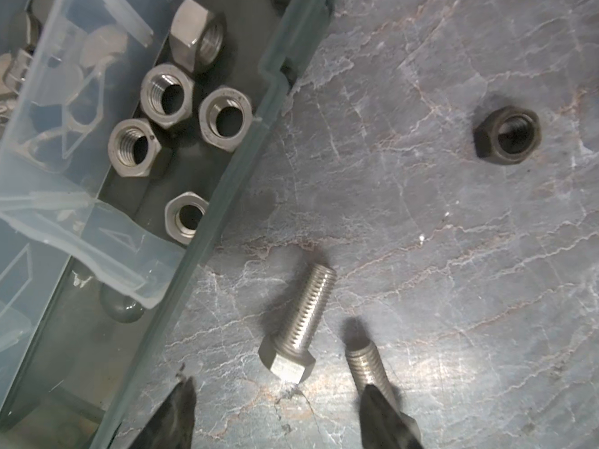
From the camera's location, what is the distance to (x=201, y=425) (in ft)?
0.52

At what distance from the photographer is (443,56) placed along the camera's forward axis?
0.463ft

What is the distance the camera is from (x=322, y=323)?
0.506 ft

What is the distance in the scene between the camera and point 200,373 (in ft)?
0.51

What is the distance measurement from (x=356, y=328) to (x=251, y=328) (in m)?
0.05

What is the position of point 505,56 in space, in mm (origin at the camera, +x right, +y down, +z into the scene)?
(91, -70, 142)

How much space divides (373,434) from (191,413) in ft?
0.18

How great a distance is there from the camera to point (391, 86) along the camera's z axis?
142 millimetres

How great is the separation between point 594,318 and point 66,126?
9.60 inches

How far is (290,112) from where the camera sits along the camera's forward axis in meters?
0.14

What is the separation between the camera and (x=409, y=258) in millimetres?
151

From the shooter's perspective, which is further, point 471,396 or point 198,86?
point 471,396

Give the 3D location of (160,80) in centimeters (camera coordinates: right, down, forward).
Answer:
(-6.1, -5.9, 12.7)

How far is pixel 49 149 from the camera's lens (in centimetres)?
9.9

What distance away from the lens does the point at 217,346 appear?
15.5 centimetres

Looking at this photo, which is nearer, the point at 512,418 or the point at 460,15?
the point at 460,15

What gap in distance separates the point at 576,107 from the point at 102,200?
22.4 cm

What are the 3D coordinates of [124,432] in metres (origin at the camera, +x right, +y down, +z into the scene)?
(-0.097, 0.108, 0.159)

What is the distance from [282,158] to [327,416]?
0.418 ft

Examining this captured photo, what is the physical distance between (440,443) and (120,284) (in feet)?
0.57
